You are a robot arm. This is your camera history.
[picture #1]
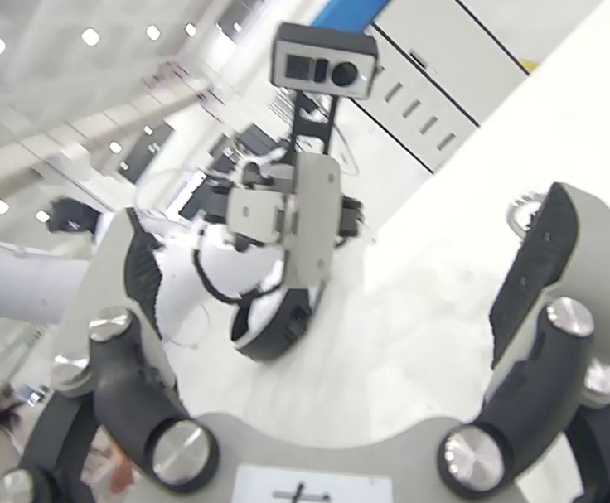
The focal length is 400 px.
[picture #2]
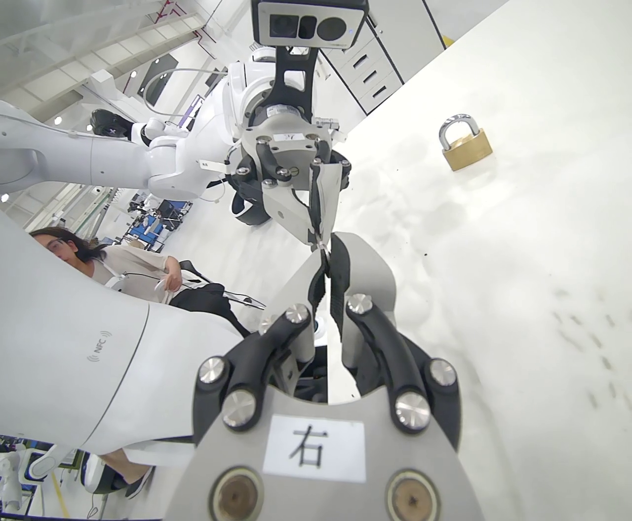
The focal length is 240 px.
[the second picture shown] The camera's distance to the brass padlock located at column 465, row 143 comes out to 0.24 meters.
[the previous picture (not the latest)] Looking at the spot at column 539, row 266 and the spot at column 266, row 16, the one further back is the spot at column 266, row 16.
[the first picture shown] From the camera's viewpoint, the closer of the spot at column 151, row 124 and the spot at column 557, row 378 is the spot at column 557, row 378.
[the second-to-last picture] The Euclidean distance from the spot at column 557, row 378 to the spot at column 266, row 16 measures 7.69 meters.
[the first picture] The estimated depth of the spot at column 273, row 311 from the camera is 2.32 meters.
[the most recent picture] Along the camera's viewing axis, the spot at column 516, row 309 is 0.17 meters out.
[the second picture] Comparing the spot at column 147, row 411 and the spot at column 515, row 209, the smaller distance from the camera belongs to the spot at column 515, row 209.
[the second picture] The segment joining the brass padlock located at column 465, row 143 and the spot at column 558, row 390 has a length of 0.23 meters.
